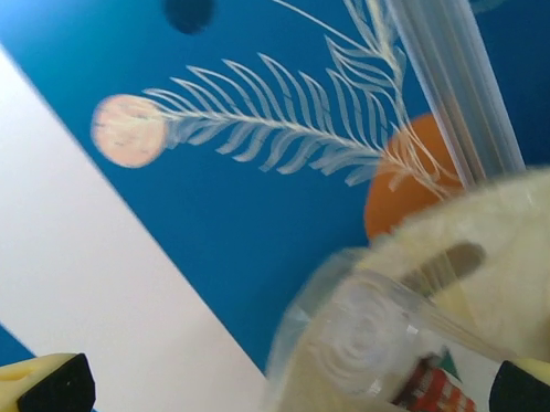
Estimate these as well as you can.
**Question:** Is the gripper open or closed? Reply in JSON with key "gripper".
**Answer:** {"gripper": "open"}

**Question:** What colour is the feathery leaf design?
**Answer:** White

**Question:** Report the point-to-point distance between the aluminium post seen at (454,70) and the red label seen at (445,395). In meters, please.
**Answer:** 0.253 metres.

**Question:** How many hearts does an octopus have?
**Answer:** An octopus has three hearts.

**Question:** Quick check: how far is pixel (193,162) from pixel (212,187)? In meters, please.
**Answer:** 0.023 metres.

**Question:** How far off is pixel (332,207) from whoever took this picture? In meters, please.
**Answer:** 0.367 metres.

**Question:** Estimate the distance that separates pixel (211,367) and pixel (320,182). In meters, please.
**Answer:** 0.183 metres.

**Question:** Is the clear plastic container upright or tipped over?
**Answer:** Tipped over

